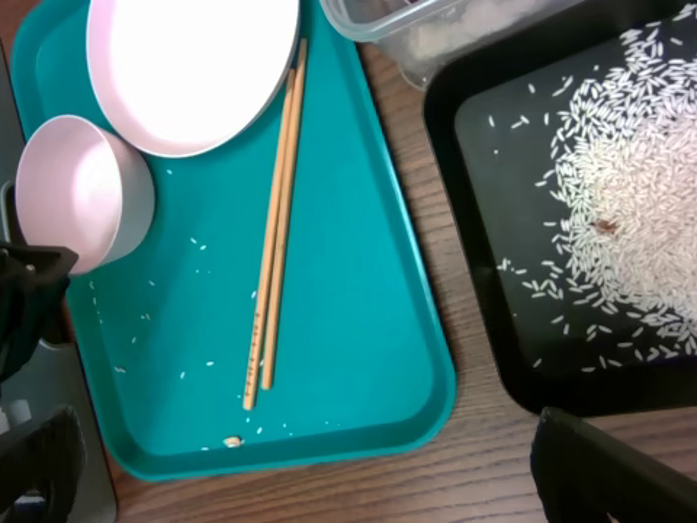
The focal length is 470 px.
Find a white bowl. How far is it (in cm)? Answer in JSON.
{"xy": [84, 188], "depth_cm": 39.6}
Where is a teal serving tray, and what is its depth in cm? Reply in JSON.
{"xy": [359, 400], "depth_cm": 31.3}
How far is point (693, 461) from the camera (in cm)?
23.8
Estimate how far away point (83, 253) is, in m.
0.385
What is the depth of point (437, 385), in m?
0.287
